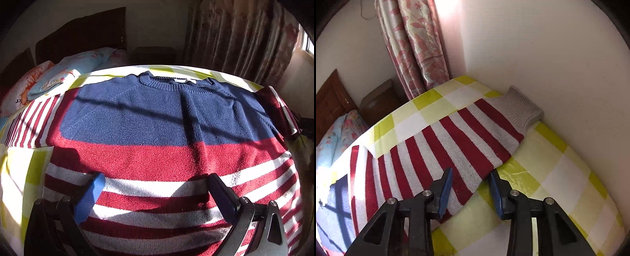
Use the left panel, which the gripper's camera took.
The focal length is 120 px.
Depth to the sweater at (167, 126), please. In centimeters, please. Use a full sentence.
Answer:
The camera is separated from the sweater at (167, 126) by 14.7 cm.
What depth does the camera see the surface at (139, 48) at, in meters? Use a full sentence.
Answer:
Seen from the camera, the surface at (139, 48) lies at a depth of 1.175 m.
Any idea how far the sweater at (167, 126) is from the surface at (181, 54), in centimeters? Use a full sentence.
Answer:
The surface at (181, 54) lies at a distance from the sweater at (167, 126) of about 153.2 cm.
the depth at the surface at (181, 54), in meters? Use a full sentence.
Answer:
The surface at (181, 54) lies at roughly 1.261 m from the camera.
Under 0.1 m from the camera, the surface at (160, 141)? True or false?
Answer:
False.
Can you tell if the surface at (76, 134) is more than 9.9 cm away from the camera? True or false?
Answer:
True.
